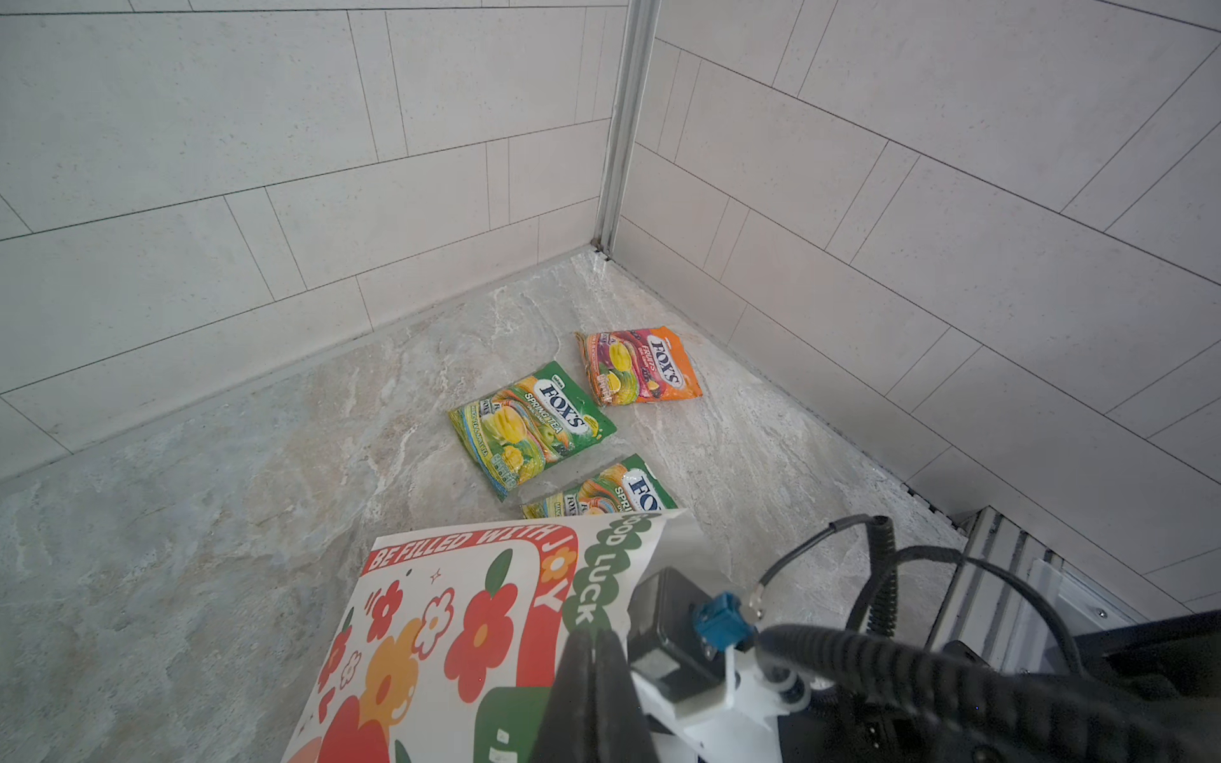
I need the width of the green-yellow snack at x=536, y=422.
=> 11.5 cm
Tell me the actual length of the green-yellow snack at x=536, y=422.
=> 16.3 cm
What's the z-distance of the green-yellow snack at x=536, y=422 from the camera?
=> 51.3 cm
